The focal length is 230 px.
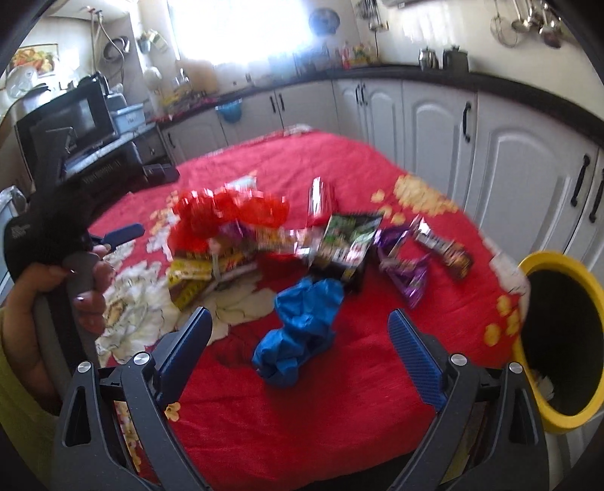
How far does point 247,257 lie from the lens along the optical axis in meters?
0.206

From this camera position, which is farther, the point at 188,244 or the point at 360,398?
the point at 188,244

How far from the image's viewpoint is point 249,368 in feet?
0.491

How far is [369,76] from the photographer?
871mm

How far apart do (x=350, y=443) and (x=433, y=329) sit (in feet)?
0.328

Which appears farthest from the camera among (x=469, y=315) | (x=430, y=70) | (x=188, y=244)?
(x=430, y=70)

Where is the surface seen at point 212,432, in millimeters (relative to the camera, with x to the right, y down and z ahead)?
(-61, 128, 115)

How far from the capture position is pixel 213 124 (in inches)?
53.11

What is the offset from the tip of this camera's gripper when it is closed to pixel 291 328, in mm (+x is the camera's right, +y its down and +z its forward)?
(-7, 12, 5)

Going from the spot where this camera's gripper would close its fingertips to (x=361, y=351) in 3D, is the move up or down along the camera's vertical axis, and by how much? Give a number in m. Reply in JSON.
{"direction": "down", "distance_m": 0.036}

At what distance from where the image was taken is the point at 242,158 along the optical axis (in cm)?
51.3

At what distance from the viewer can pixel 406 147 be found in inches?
35.00

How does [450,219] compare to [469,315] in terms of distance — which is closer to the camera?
[469,315]

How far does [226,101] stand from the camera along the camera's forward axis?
127.4 centimetres

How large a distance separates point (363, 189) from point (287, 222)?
0.373 ft

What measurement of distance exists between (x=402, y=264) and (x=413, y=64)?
53.04 inches

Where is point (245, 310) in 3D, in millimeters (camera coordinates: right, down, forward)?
(-48, 54, 192)

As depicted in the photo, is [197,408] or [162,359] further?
[197,408]

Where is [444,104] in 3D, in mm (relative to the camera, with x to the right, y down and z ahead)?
(472, -470, 538)

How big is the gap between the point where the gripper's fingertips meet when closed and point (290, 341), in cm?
1.9

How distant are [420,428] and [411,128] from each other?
0.998 metres

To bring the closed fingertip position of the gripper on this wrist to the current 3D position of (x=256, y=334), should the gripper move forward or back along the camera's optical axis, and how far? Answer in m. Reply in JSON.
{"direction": "forward", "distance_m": 0.044}

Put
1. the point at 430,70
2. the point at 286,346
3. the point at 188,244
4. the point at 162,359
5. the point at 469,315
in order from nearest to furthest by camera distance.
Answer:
the point at 162,359, the point at 286,346, the point at 469,315, the point at 188,244, the point at 430,70

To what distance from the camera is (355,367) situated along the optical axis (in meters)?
0.140

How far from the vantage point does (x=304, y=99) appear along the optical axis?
1.383 metres

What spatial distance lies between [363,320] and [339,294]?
3.0 cm

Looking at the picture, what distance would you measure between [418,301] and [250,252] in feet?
0.468
